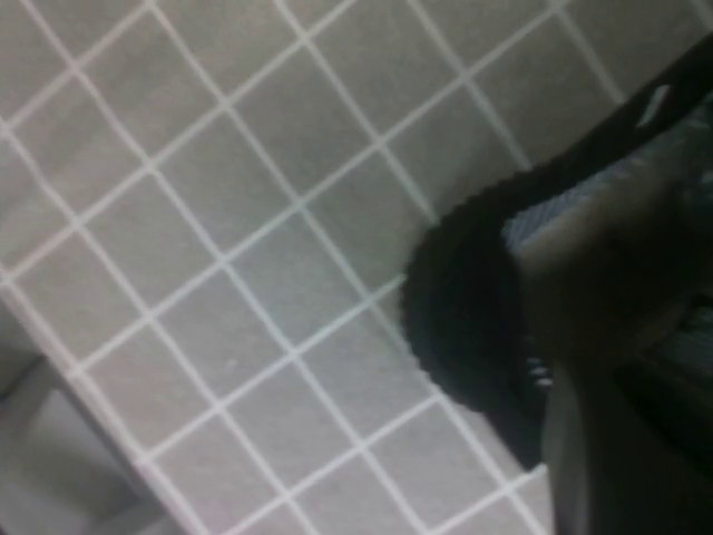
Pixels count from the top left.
[request] Quick one: depth of the point at (304,40)? Give it in cm. Leave out the unit.
[reply] 25.4
[request] Has the point at (221,240) got more than 40 centimeters of space between it and the camera? Write 1 for yes and 0 for no.
[reply] 0
[request] Say how far the point at (121,232) is from the point at (304,40). Give it in cm. Leave out the unit.
[reply] 10.5
